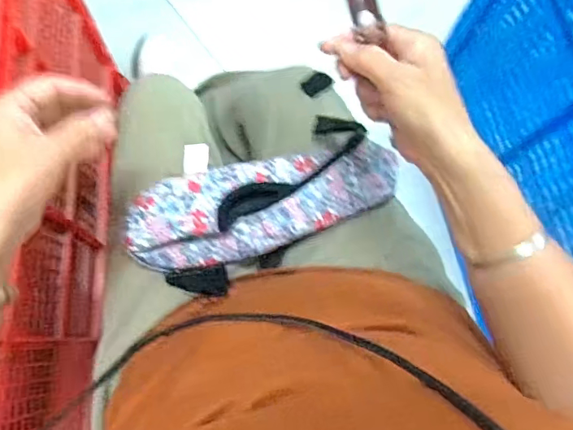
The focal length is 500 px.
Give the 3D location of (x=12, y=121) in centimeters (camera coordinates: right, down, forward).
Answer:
(-16.8, -5.7, 29.7)

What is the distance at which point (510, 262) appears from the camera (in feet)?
1.16

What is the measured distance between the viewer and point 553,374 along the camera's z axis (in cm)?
35.0

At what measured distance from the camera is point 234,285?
478mm

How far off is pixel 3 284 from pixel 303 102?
0.41 metres

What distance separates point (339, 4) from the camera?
1.48 m

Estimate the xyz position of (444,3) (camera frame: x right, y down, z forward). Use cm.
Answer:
(43.4, -58.1, 139.4)

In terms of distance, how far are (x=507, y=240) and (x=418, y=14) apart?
1.28 metres

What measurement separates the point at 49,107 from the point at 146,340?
0.744ft

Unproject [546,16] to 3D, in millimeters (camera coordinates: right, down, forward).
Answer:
(307, -235, 607)

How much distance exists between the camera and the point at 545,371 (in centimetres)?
35.2

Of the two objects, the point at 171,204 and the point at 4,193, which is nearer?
the point at 4,193

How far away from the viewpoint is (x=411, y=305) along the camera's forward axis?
41.8cm

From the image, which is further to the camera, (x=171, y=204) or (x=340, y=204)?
(x=340, y=204)

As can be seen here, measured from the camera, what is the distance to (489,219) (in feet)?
1.15

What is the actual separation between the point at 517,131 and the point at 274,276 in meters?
0.42

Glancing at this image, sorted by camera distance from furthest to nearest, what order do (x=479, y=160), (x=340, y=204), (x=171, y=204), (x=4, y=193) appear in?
(x=340, y=204) → (x=171, y=204) → (x=479, y=160) → (x=4, y=193)

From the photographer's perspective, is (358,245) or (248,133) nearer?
(358,245)

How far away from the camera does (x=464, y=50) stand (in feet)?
2.55

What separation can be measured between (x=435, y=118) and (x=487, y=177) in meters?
0.05

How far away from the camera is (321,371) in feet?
0.96

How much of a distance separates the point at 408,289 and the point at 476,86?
45.2 centimetres

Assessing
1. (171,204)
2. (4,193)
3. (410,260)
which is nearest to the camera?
(4,193)
